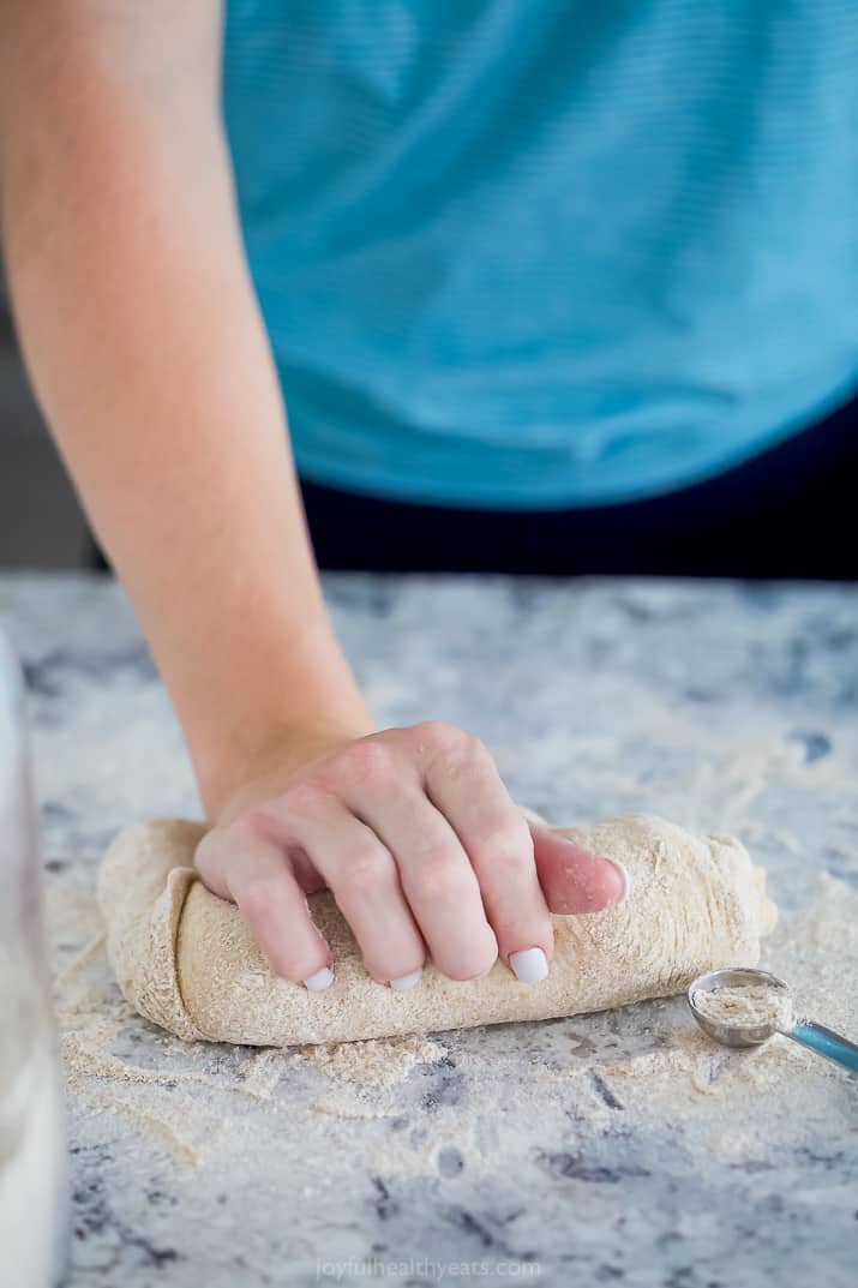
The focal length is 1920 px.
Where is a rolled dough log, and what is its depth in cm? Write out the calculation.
Location: (588, 965)
Opposite edges: (114, 959), (773, 923)
Size in pixels = √((773 − 114)² + (959 − 923)²) = 660 px
True size ≈ 24.5 cm
Depth = focal length × true size ÷ size in pixels = 1920 × 24.5 ÷ 660 = 71.3 cm
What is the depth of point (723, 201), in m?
0.978
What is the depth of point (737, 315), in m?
1.025
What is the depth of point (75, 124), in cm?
83.1
